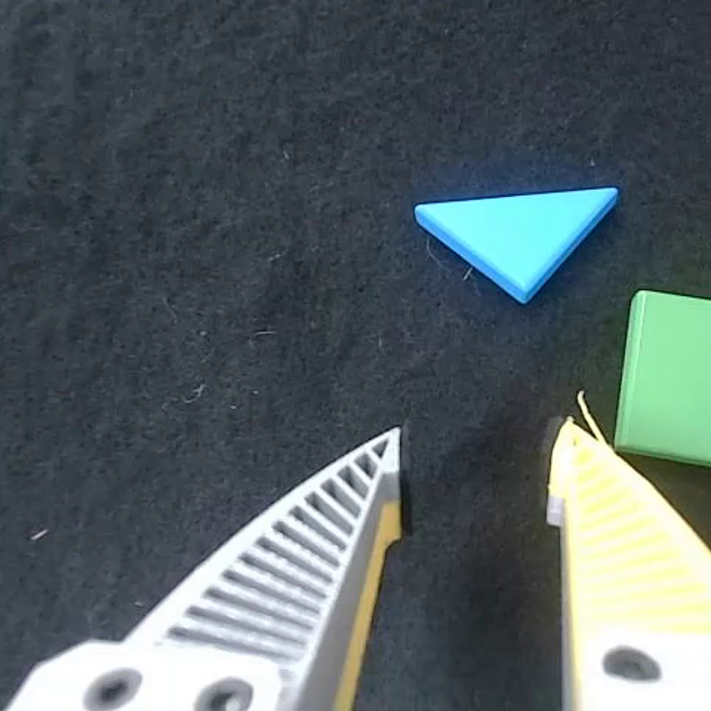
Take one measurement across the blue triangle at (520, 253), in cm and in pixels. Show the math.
Physical size: about 2.6 cm
Edges: (515, 196), (525, 302)
Size in pixels = sqrt((525 - 515)^2 + (302 - 196)^2) = 106 px
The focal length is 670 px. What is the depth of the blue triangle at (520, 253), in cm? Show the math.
Depth = focal length * physical size / size in pixels = 670 * 2.6 / 106 = 16.4 cm
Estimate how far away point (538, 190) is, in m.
0.166
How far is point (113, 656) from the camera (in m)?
0.075
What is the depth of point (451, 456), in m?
0.152
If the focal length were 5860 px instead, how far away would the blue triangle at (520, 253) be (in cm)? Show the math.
Depth = focal length * physical size / size in pixels = 5860 * 2.6 / 106 = 143.7 cm
